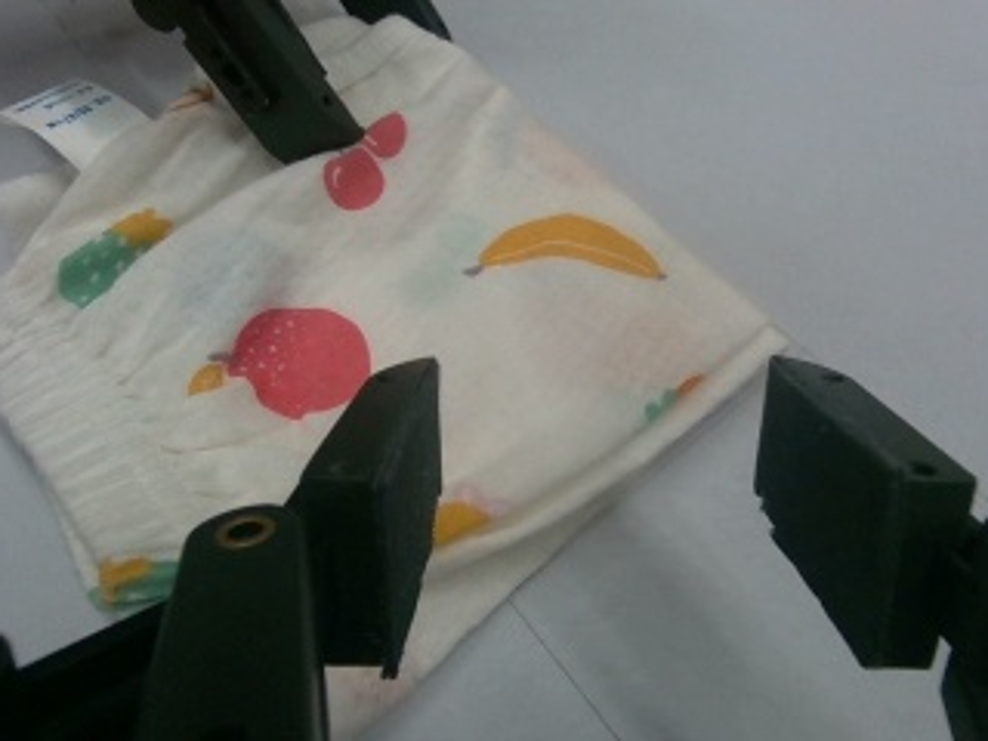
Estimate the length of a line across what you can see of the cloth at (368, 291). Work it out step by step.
Real size ≈ 15.1 cm
Opposite edges: (78, 557), (545, 130)
Size in pixels = √((545 − 78)² + (557 − 130)²) = 633 px
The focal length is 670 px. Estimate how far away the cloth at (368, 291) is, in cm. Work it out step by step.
Distance = focal length × real size ÷ size in pixels = 670 × 15.1 ÷ 633 = 16.0 cm
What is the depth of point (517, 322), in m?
0.163
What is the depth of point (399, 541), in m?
0.076
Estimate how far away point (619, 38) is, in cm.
23.1
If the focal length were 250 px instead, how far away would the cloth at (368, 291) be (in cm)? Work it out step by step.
Distance = focal length × real size ÷ size in pixels = 250 × 15.1 ÷ 633 = 6.0 cm
